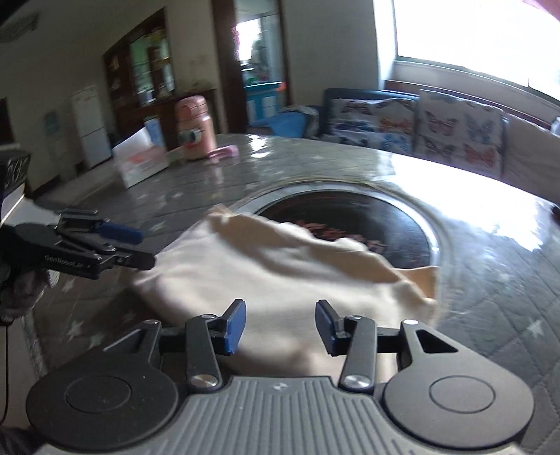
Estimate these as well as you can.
Q1. What depth does the camera see the spot at (314, 428) at?
A1. ~4.2 centimeters.

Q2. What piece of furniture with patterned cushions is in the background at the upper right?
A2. A sofa

Q3. The spot at (132, 427) or the spot at (302, 364): which one is farther away from the camera?
A3. The spot at (302, 364).

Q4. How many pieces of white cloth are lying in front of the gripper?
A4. There is one piece of white cloth.

Q5. How far is the spot at (424, 236) from me, looking through this camera?
A5. ~28.7 centimeters.

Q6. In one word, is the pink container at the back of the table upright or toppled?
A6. Upright

Q7. How far is the spot at pixel (280, 280) from where the picture was taken?
A7. ~22.7 centimeters.

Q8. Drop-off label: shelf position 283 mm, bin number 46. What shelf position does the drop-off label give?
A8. The shelf position is 283 mm.

